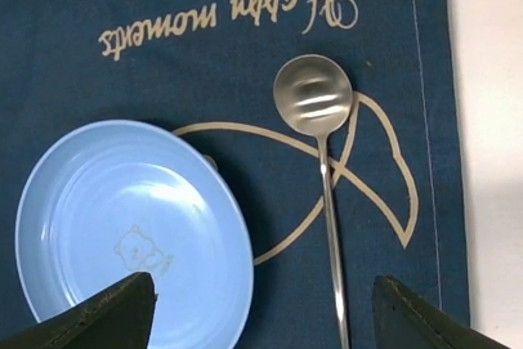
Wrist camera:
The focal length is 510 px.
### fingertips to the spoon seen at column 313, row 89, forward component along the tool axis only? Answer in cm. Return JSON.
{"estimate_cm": 17.6}

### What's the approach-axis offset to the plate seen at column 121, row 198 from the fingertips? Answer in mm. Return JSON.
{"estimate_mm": 176}

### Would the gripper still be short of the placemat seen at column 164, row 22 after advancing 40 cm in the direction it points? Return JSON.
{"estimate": false}

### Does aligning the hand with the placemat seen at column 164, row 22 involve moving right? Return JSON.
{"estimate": false}

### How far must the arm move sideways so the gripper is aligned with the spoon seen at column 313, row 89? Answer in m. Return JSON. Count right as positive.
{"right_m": 0.024}

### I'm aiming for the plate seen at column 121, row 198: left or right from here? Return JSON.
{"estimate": "left"}

